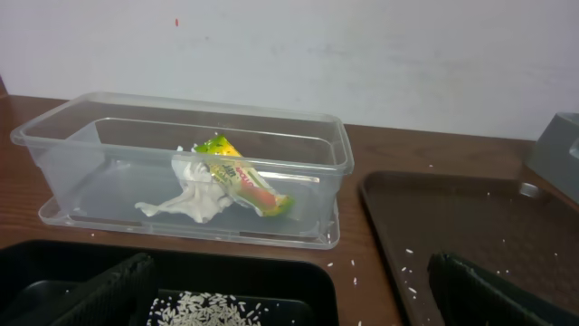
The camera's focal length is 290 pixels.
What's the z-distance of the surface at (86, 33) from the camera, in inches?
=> About 20.6 inches
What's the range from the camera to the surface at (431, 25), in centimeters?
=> About 52.4 centimeters
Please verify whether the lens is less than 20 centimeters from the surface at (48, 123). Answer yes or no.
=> No
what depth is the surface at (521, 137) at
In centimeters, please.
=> About 64.5 centimeters
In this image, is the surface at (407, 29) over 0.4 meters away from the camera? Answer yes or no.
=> Yes
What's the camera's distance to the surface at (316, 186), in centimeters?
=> About 28.9 centimeters
